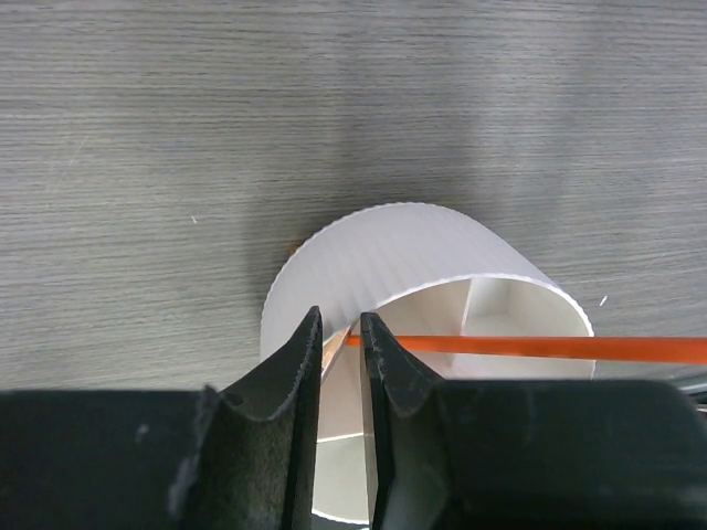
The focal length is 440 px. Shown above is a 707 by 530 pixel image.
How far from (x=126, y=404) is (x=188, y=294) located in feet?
0.702

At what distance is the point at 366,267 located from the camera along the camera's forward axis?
16.8cm

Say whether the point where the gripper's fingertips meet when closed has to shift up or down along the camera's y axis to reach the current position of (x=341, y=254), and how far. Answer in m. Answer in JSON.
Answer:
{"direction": "up", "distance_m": 0.024}

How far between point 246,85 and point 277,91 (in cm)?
1.4

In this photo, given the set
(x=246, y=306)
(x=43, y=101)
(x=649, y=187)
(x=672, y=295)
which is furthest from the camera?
(x=672, y=295)

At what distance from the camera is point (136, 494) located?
0.029 metres

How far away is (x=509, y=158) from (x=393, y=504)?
212 millimetres

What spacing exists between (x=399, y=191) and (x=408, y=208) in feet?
0.088

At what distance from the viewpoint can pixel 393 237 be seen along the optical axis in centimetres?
18.1

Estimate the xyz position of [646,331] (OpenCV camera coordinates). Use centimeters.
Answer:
(23.6, 5.2, 34.6)

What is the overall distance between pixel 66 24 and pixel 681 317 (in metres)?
0.438

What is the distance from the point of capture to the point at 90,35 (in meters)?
0.168

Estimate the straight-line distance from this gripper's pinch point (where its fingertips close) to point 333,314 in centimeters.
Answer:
1.0

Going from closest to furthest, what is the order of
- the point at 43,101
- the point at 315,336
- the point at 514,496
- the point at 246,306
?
the point at 514,496, the point at 315,336, the point at 43,101, the point at 246,306

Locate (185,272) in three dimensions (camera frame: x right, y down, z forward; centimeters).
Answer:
(-8.9, 0.2, 22.7)

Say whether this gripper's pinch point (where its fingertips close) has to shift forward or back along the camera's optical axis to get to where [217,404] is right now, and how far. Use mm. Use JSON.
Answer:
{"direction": "back", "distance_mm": 114}

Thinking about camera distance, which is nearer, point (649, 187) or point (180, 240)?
point (180, 240)

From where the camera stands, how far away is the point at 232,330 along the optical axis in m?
0.253

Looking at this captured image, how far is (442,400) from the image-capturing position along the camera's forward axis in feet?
0.122

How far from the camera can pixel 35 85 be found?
0.563 feet

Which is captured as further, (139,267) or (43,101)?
(139,267)

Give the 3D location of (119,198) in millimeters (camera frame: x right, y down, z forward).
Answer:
(-109, -32, 201)

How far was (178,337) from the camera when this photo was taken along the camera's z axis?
0.246m

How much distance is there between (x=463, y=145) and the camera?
228 mm

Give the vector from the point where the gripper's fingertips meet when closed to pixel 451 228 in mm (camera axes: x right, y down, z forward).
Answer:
(45, -35, 39)

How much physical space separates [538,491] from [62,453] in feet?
0.110

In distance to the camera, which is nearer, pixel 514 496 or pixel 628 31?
pixel 514 496
